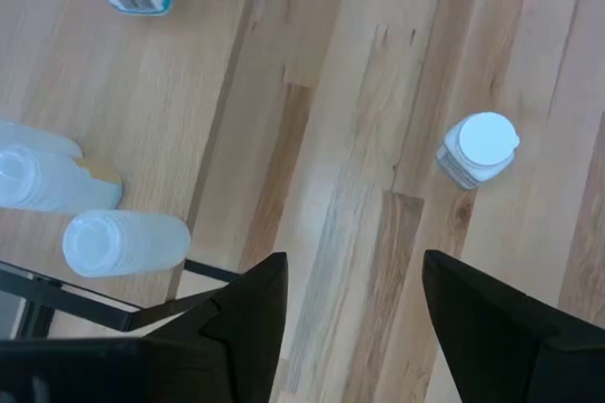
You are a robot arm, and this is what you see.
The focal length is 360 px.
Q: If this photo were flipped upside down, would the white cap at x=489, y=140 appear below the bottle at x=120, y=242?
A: Yes.
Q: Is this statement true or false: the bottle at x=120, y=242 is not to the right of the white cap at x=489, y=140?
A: True.
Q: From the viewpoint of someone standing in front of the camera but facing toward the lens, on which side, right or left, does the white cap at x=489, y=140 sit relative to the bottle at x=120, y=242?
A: Left.
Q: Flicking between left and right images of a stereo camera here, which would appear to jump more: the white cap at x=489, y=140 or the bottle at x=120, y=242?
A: The bottle.
